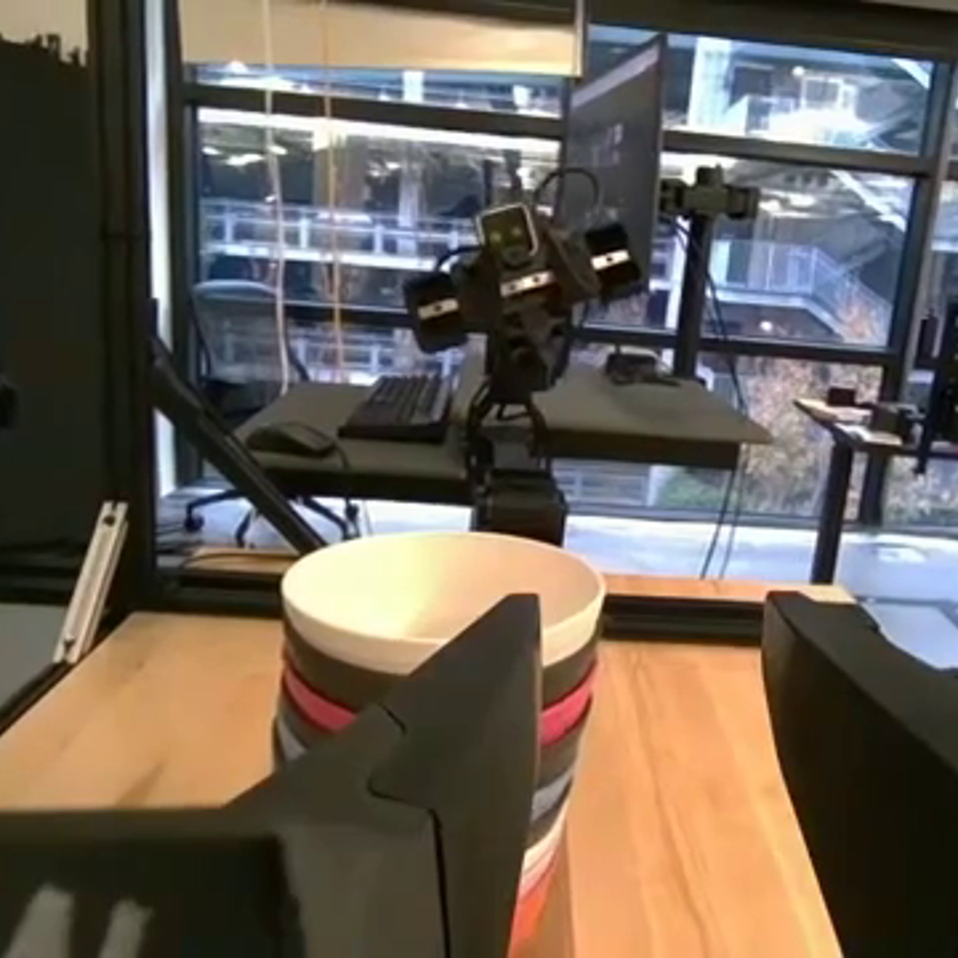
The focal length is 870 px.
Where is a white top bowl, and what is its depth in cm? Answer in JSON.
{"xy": [384, 594], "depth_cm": 45.1}
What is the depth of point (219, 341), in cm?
368.2
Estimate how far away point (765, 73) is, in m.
3.763
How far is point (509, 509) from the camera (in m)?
0.817
